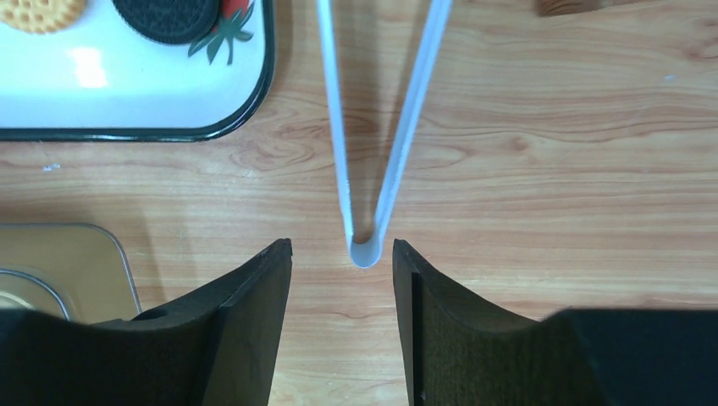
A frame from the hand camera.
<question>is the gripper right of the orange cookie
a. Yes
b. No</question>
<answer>a</answer>
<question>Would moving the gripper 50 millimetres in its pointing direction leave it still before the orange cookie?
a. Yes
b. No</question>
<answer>a</answer>
